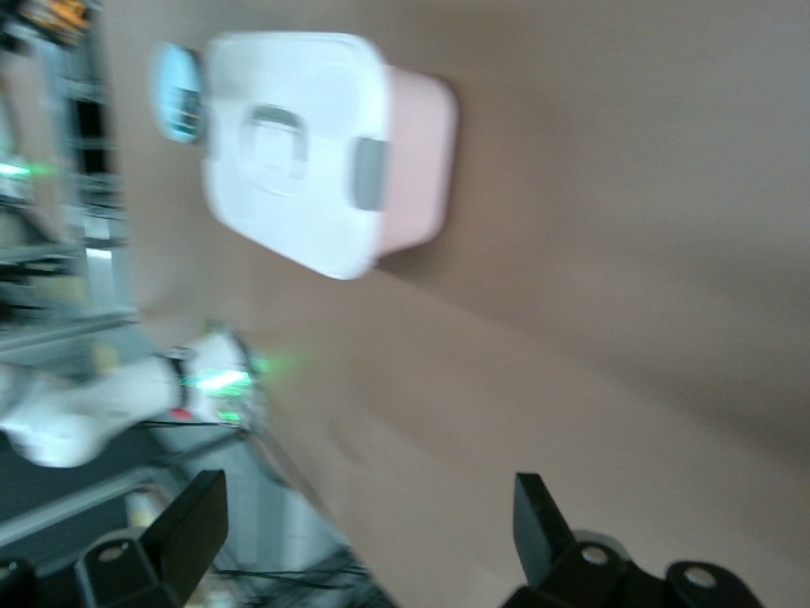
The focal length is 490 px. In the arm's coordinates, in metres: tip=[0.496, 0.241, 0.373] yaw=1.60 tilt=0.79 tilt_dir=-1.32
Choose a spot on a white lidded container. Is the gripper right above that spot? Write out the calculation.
White lidded container: pixel (298, 147)
Where the gripper would land: (696, 287)
Error right in the image ≈ -0.363 m
Error up in the image ≈ 0.126 m
Image right, in the arm's axes = (cos(yaw), sin(yaw)) = (cos(1.60), sin(1.60)) = (-0.029, 1.000)
Image up, in the arm's axes = (-sin(yaw), cos(yaw)) = (-1.000, -0.029)
Move = error right × image right + error up × image up = -0.363 × (-0.029, 1.000) + 0.126 × (-1.000, -0.029) = (-0.115, -0.367) m
Target = tip + move = (0.496, 0.241) + (-0.115, -0.367) = (0.381, -0.126) m
Distance to move = √((-0.115)² + (-0.367)²) = 0.385 m
Lined up (within 0.02 m)? 0.385 ≥ 0.02, so no
